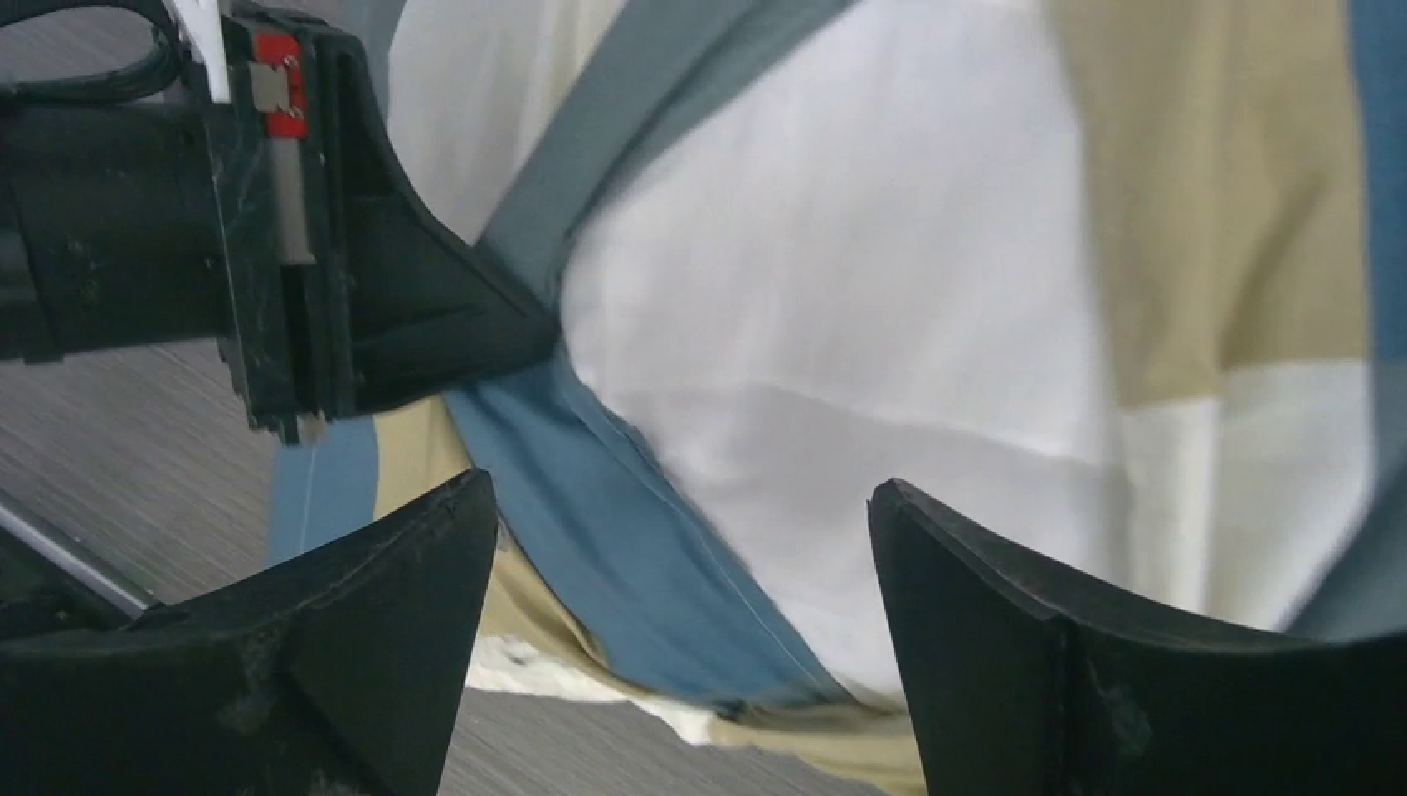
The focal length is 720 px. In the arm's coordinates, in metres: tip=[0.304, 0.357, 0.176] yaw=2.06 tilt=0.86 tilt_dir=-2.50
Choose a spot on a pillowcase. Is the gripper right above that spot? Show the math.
Pillowcase: at (865, 282)
Going straight down, the gripper lands at: (722, 460)
Offset right in the picture: about 0.042 m
Offset up in the picture: about 0.053 m
Picture right, in the arm's axes = (cos(yaw), sin(yaw)) = (cos(2.06), sin(2.06)) = (-0.470, 0.883)
Picture up, in the arm's axes = (-sin(yaw), cos(yaw)) = (-0.883, -0.470)
Move = offset right * picture right + offset up * picture up = 0.042 * (-0.470, 0.883) + 0.053 * (-0.883, -0.470) = (-0.067, 0.012) m
New position = tip + move = (0.304, 0.357) + (-0.067, 0.012) = (0.237, 0.369) m
Distance to move = sqrt((-0.067)^2 + 0.012^2) = 0.068 m
Lined up (within 0.02 m)? 0.068 >= 0.02, so no
